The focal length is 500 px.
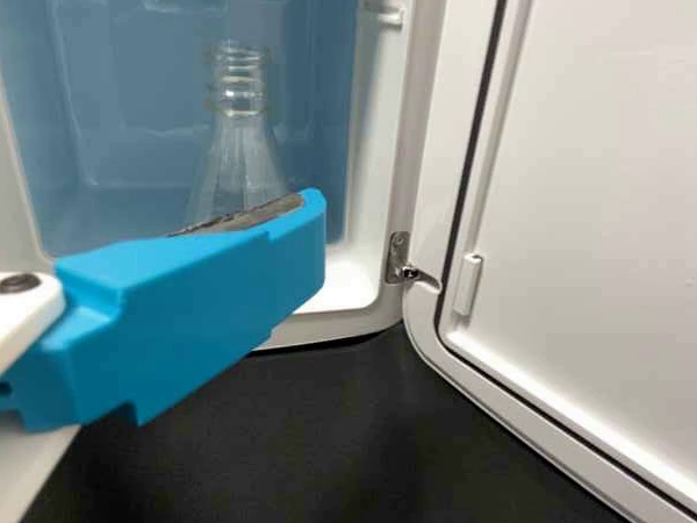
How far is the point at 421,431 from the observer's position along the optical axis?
0.859ft

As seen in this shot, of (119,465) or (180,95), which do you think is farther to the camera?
(180,95)

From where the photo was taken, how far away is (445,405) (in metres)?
0.279

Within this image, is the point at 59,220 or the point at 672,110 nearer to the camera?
the point at 672,110

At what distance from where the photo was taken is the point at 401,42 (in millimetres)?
251

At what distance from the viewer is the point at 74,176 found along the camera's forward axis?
1.351ft

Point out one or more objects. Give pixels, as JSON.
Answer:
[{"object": "clear glass flask", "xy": [239, 142]}]

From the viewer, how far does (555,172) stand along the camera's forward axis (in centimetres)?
21.4

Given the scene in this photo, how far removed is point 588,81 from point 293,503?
0.211 m

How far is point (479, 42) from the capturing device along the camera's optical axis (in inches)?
8.76

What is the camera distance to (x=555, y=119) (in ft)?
0.685

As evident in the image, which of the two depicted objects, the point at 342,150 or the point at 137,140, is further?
the point at 137,140

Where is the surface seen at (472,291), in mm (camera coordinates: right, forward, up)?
(63, 261, -15)

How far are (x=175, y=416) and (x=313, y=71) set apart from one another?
28.2 centimetres

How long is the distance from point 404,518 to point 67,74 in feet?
1.260

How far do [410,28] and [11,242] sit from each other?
26.2 centimetres

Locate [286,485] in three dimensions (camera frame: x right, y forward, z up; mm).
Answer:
(-29, 231, -103)

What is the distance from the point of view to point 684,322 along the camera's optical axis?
18.9 centimetres
